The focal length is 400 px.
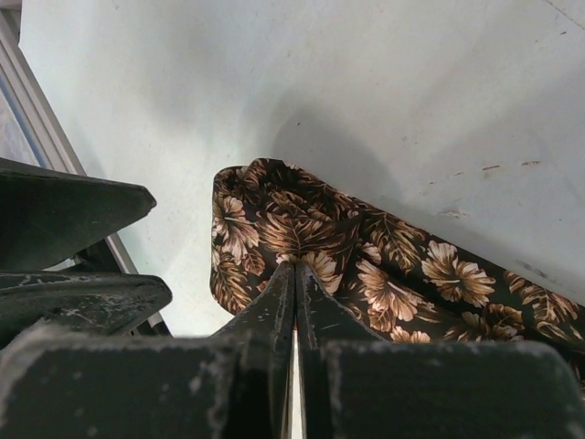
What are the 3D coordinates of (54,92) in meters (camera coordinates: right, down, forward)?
(-0.207, -0.110, 0.341)

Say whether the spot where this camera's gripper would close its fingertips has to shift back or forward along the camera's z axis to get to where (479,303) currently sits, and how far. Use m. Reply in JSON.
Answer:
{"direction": "back", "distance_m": 0.019}

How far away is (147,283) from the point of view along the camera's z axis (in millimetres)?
138

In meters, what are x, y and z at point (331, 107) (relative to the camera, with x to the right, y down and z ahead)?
(0.015, -0.045, 0.156)

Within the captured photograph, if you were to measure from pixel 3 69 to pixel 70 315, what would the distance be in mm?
420

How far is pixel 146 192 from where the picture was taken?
191mm

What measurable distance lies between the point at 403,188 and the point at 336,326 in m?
0.077

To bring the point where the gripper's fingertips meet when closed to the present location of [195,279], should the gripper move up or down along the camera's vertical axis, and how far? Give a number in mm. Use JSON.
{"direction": "down", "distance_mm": 22}

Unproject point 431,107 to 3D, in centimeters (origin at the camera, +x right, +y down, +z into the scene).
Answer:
(4.6, -3.7, 13.0)

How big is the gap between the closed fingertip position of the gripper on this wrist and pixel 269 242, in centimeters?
1.3

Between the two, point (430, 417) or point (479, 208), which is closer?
point (430, 417)

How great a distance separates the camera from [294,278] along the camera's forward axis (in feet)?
0.420

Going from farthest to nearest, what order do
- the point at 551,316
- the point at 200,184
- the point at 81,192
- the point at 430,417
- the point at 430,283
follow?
the point at 200,184, the point at 81,192, the point at 430,283, the point at 551,316, the point at 430,417

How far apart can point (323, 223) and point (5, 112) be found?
45.6 cm

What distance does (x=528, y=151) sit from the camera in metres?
0.114

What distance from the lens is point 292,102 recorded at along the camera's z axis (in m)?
0.169

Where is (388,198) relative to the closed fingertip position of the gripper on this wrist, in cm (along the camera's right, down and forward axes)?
(3.6, -2.6, 0.0)

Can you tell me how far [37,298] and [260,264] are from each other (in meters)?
0.074

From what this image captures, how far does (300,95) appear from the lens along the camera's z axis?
16.5 centimetres

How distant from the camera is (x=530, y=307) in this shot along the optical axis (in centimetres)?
11.9

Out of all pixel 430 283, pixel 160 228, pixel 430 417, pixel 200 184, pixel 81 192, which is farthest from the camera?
pixel 160 228

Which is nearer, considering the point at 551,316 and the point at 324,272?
the point at 551,316

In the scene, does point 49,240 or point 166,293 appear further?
point 49,240

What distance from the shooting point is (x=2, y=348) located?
0.404ft

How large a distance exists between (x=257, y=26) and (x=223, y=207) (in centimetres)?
8.1

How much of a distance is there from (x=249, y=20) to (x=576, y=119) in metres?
0.132

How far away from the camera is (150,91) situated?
0.241m
